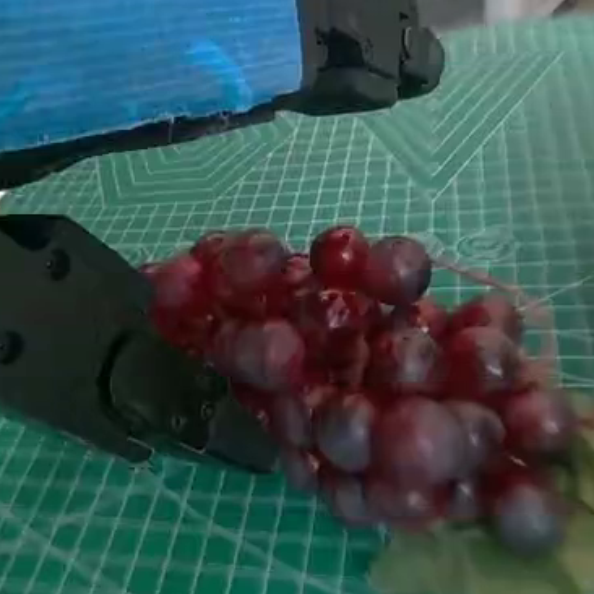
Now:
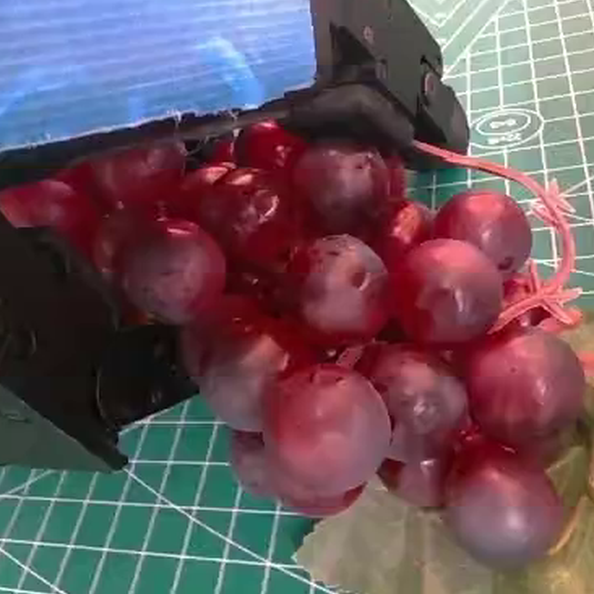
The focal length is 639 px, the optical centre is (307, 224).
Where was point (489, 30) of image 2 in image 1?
[474, 160]
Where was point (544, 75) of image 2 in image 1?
[517, 206]
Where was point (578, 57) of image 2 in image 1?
[544, 195]
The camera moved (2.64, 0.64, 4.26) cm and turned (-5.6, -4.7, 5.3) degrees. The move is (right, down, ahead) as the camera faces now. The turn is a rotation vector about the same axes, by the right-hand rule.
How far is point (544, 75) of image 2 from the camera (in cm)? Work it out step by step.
Same point in image 1: (517, 206)
Lens distortion: small
Without the rotation = (517, 206) rotated by (5.6, 4.7, -5.3) degrees = (573, 119)
Disparity in y = 119 − 75 = 44 px
Pixels from centre = 119 − 224 = -105 px
Depth = (focal length × move down − pixels from centre × move ahead) ÷ disparity = (639 × 0.64 − (-105) × 4.26) ÷ 44 = (408.96 − (-447.3)) ÷ 44 = 856.26 ÷ 44 = 19.5 cm
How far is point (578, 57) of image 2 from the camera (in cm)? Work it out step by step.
Same point in image 1: (544, 195)
Lens distortion: small
Without the rotation = (544, 195) rotated by (5.6, 4.7, -5.3) degrees = (602, 104)
Disparity in y = 104 − 57 = 47 px
Pixels from centre = 104 − 224 = -120 px
Depth = (focal length × move down − pixels from centre × move ahead) ÷ disparity = (639 × 0.64 − (-120) × 4.26) ÷ 47 = (408.96 − (-511.2)) ÷ 47 = 920.16 ÷ 47 = 19.6 cm
